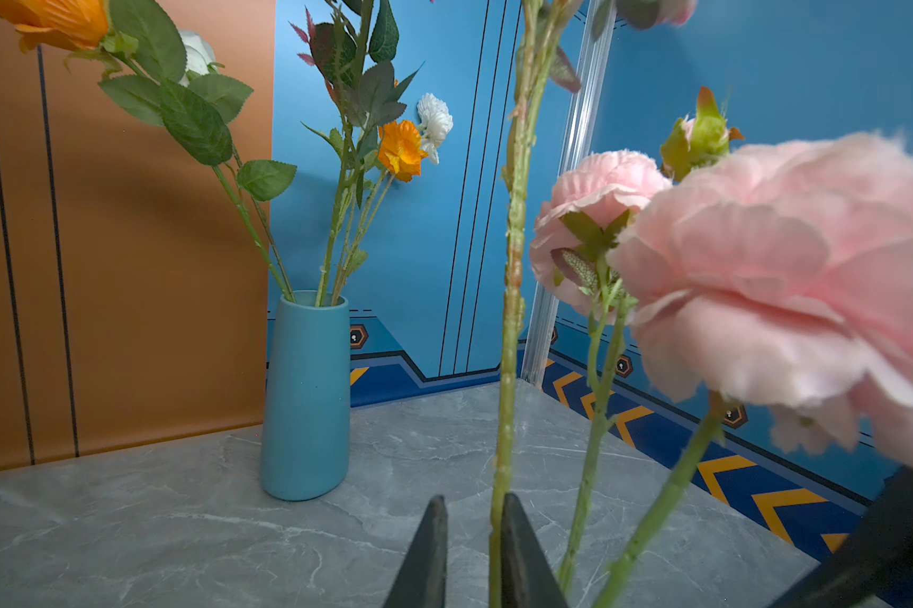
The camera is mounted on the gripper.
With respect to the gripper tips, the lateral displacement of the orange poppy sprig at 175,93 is 0.224 m left.
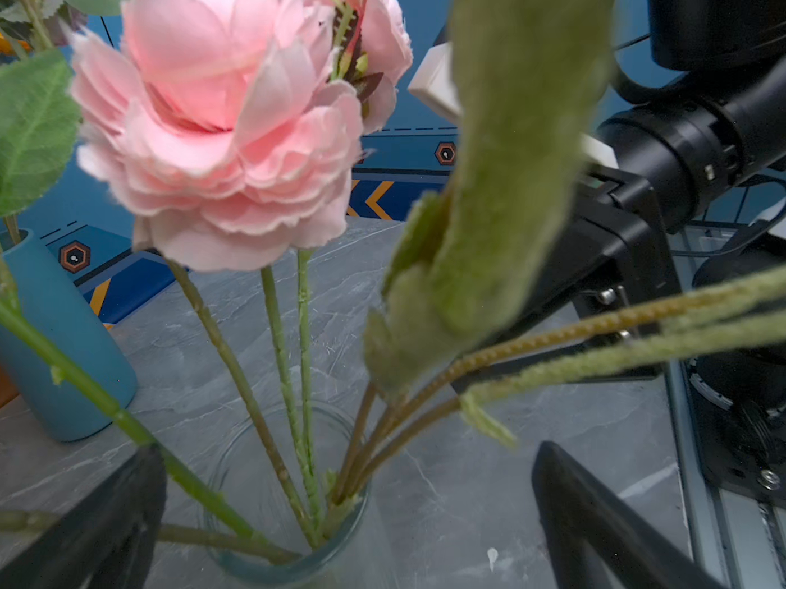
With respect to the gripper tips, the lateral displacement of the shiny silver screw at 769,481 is 0.318 m right.
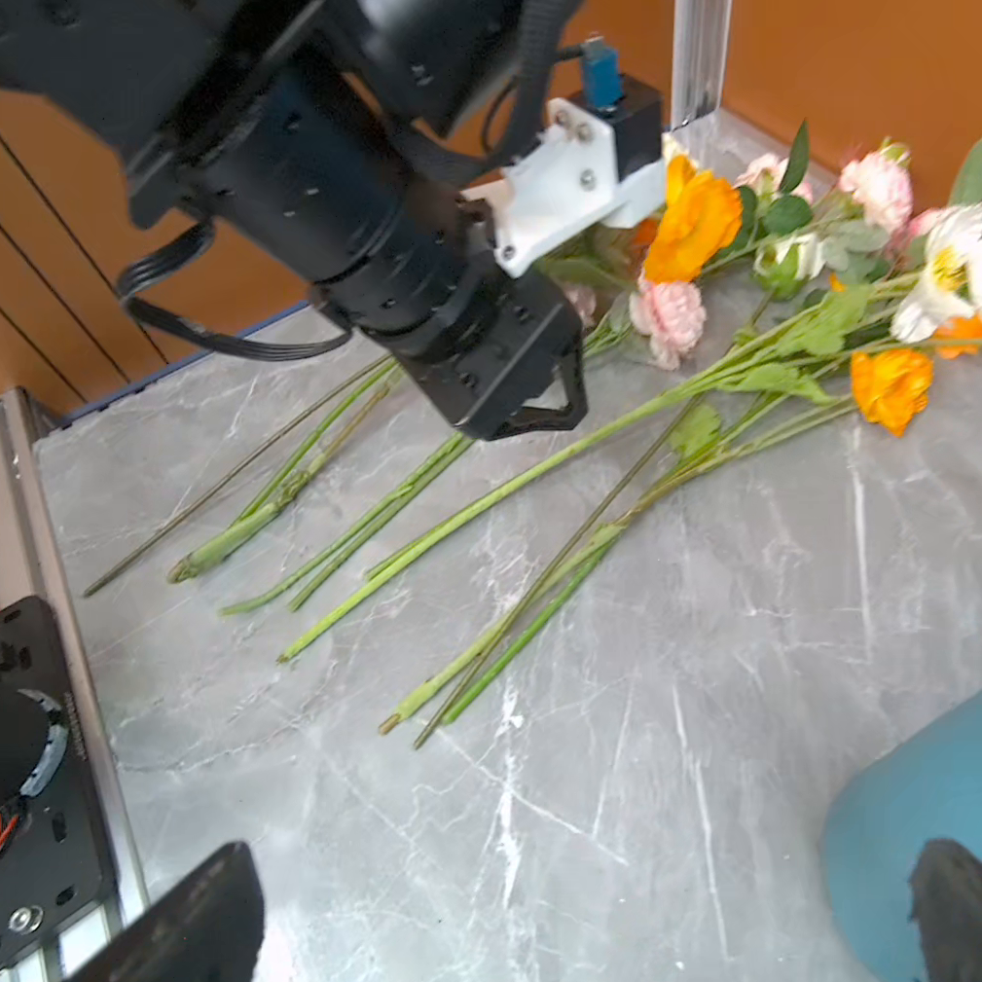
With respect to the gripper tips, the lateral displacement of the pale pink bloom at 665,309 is 0.063 m right.
